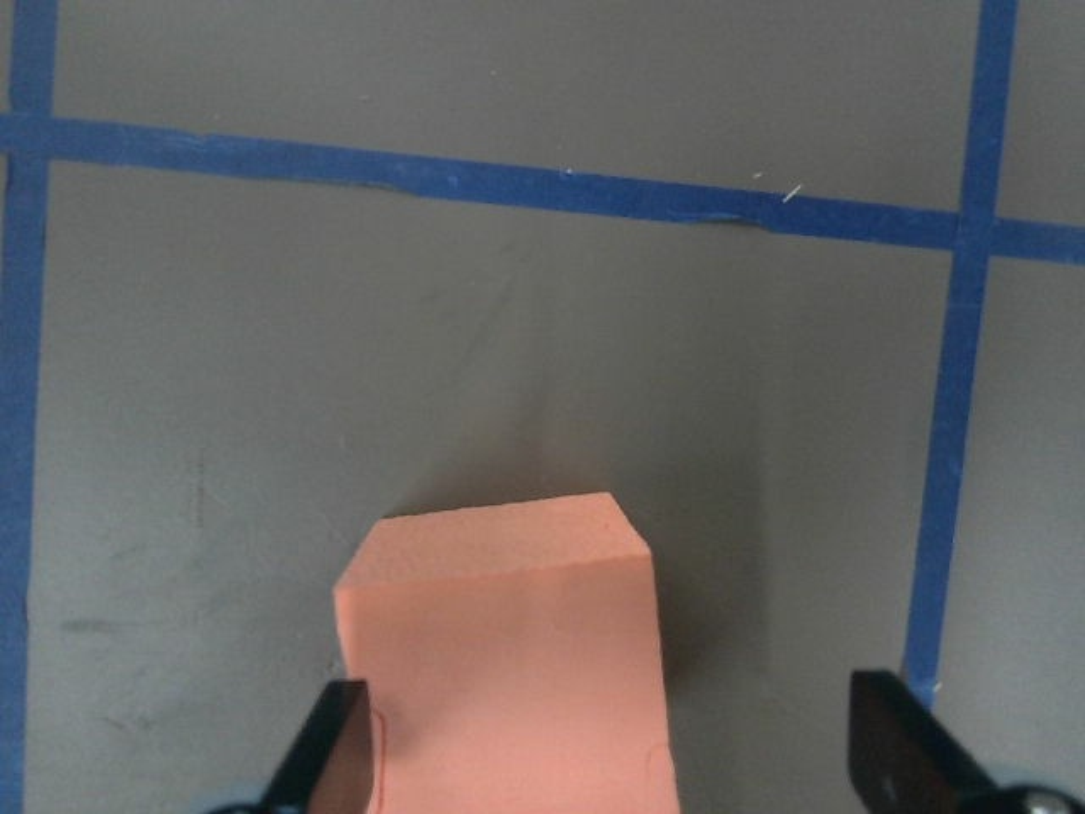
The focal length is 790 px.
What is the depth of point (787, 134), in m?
0.197
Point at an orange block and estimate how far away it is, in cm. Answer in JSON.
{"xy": [499, 628], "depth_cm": 14.7}
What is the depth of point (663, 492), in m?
0.204
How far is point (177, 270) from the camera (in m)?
0.190
